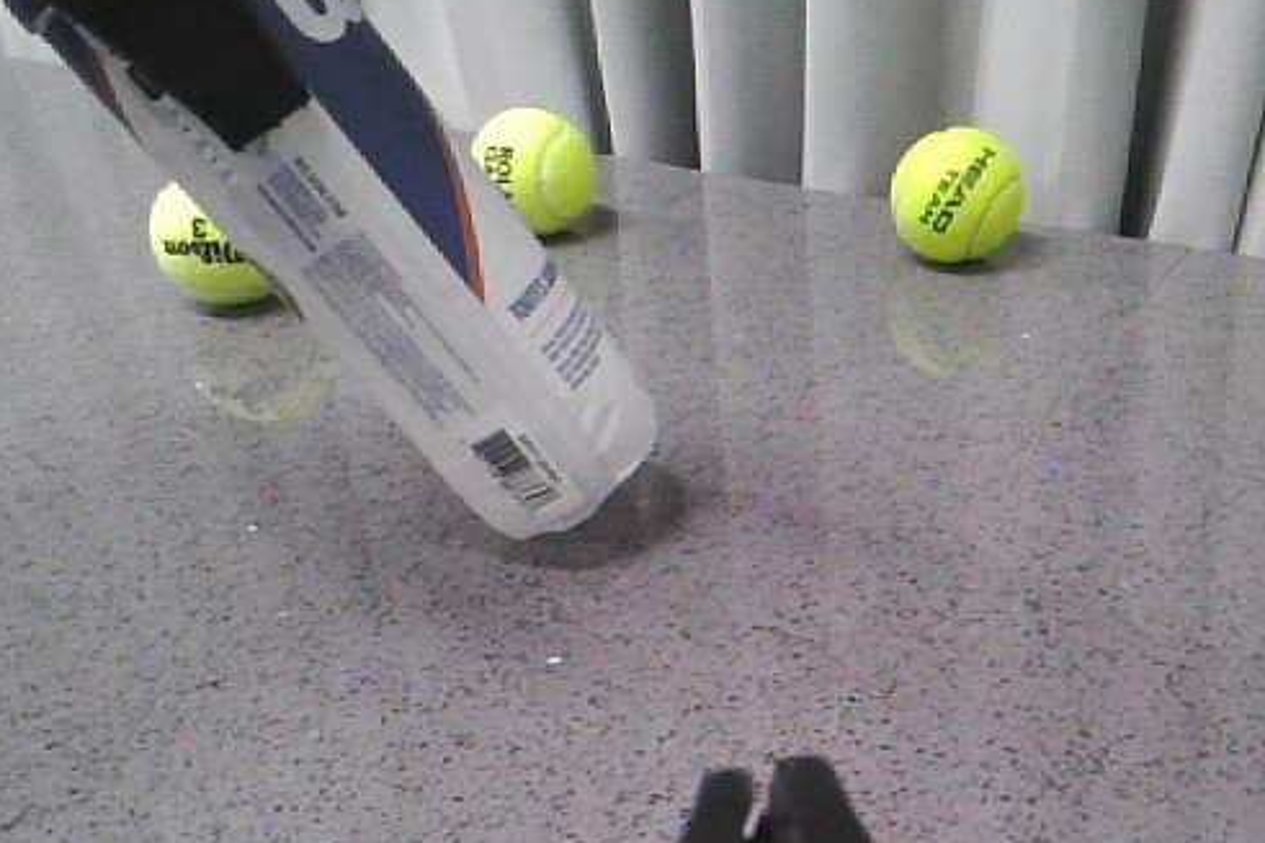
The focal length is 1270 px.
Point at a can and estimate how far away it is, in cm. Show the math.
Pixel: (410, 284)
Opposite edges: (248, 255), (422, 94)
Apparent span = sqrt((422 - 248)^2 + (255 - 94)^2) = 237 px
True span: about 6.8 cm
Depth = focal length * true span / apparent span = 1270 * 6.8 / 237 = 36.4 cm
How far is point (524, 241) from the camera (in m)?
0.395
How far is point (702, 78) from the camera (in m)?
0.756
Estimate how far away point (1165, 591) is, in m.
0.413
